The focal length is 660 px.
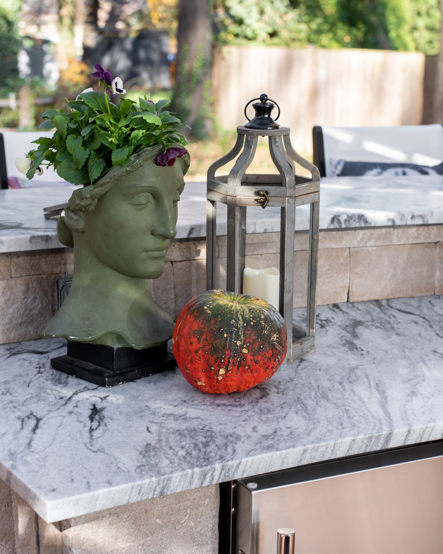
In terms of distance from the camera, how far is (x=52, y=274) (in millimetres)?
1453

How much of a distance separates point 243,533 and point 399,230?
99 cm

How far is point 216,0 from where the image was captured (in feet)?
29.4

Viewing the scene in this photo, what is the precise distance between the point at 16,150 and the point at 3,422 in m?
1.76

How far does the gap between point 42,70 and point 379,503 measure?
13.3m

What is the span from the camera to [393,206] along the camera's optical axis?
5.89 ft

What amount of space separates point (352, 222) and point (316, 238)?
348 mm

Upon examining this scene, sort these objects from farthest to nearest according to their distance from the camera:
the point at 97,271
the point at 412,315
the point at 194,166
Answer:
the point at 194,166
the point at 412,315
the point at 97,271

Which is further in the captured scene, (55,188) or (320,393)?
(55,188)

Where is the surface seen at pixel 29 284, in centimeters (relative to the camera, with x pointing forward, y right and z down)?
(142, -41, 2)

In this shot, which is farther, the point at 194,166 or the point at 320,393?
the point at 194,166

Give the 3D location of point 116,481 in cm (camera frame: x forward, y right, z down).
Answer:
(90, -14, 28)

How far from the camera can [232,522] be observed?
3.46 ft

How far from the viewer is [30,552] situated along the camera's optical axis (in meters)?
1.01

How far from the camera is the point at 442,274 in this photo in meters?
1.83

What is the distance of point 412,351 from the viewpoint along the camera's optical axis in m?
1.43

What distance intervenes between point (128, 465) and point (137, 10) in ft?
42.1

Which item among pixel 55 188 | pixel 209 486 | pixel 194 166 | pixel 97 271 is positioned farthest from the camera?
pixel 194 166

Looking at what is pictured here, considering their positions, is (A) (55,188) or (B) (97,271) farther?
(A) (55,188)

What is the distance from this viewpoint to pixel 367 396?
3.92 feet

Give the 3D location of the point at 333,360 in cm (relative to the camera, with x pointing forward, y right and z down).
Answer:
(138, 23, 17)

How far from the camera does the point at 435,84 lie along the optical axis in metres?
6.51

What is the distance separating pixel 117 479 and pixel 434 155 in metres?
2.59
